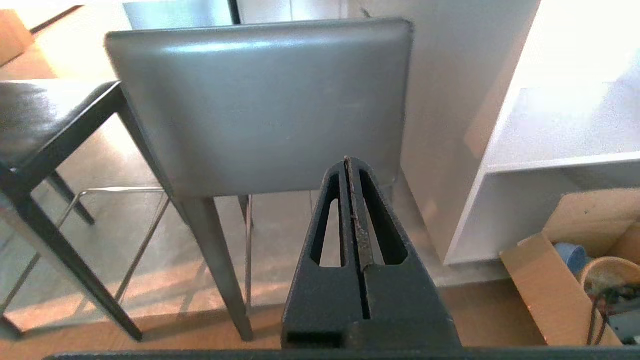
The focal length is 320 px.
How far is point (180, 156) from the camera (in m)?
0.47
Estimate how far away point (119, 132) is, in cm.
164.9
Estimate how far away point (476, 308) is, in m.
0.92
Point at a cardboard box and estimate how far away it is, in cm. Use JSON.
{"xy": [592, 221], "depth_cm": 83.0}
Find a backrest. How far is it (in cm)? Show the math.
Location: (263, 100)
Opposite edges: (135, 115), (404, 100)
Size in the image = sqrt((404 - 135)**2 + (115 - 100)**2) = 269 px
Real size ~ 35.8 cm
Depth = focal length * real size / size in the image = 320 * 35.8 / 269 = 42.6 cm
